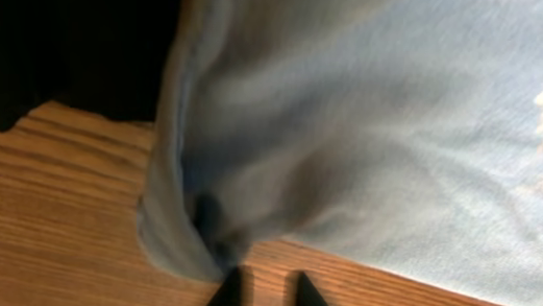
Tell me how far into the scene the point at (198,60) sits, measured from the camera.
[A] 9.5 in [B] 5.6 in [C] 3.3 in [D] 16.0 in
[C] 3.3 in
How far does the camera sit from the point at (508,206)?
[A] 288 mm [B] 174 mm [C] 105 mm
[C] 105 mm
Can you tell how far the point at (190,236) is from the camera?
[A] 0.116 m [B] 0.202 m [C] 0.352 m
[A] 0.116 m
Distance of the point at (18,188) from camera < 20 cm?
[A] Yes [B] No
[A] Yes
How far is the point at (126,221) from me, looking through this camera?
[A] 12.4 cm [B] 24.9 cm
[A] 12.4 cm
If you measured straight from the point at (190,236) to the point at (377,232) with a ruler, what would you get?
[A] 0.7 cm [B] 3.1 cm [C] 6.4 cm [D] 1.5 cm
[C] 6.4 cm
